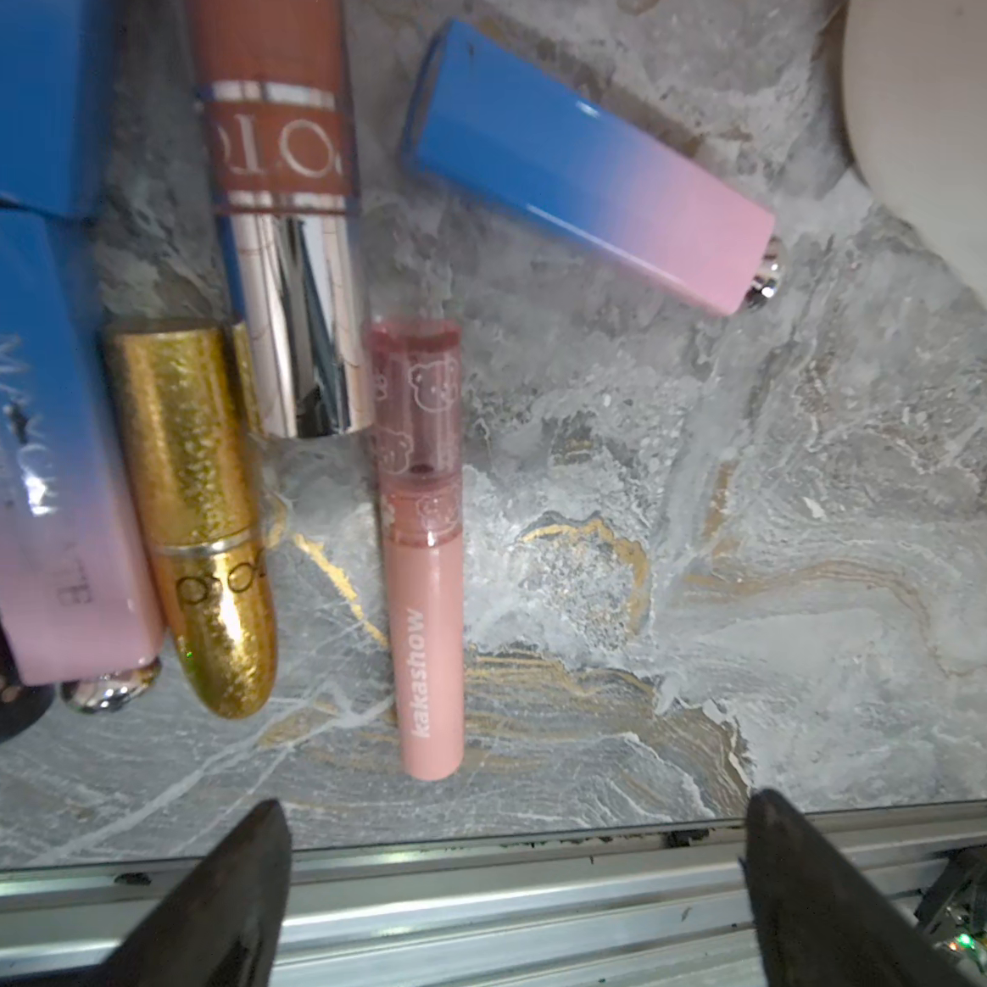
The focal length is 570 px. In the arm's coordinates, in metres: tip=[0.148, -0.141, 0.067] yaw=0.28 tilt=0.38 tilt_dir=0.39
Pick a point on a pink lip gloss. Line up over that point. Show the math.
Pink lip gloss: pixel (434, 382)
Going straight down, the gripper lands at: (453, 662)
Error right in the image ≈ -0.001 m
Error up in the image ≈ 0.059 m
Image right, in the arm's axes = (cos(yaw), sin(yaw)) = (cos(0.28), sin(0.28)) = (0.961, 0.276)
Image up, in the arm's axes = (-sin(yaw), cos(yaw)) = (-0.276, 0.961)
Move = error right × image right + error up × image up = -0.001 × (0.961, 0.276) + 0.059 × (-0.276, 0.961) = (-0.017, 0.056) m
New position = tip + move = (0.148, -0.141) + (-0.017, 0.056) = (0.131, -0.085) m
Length of the move = √((-0.017)² + 0.056²) = 0.059 m
Lined up before moving (within 0.02 m)? 0.059 ≥ 0.02, so no
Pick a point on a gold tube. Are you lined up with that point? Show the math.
Gold tube: pixel (169, 361)
Going straight down, the gripper lands at: (453, 662)
Error right in the image ≈ -0.042 m
Error up in the image ≈ 0.066 m
Image right, in the arm's axes = (cos(yaw), sin(yaw)) = (cos(0.28), sin(0.28)) = (0.961, 0.276)
Image up, in the arm's axes = (-sin(yaw), cos(yaw)) = (-0.276, 0.961)
Move = error right × image right + error up × image up = -0.042 × (0.961, 0.276) + 0.066 × (-0.276, 0.961) = (-0.059, 0.052) m
New position = tip + move = (0.148, -0.141) + (-0.059, 0.052) = (0.089, -0.089) m
Length of the move = √((-0.059)² + 0.052²) = 0.079 m
Lined up (within 0.02 m)? 0.079 ≥ 0.02, so no
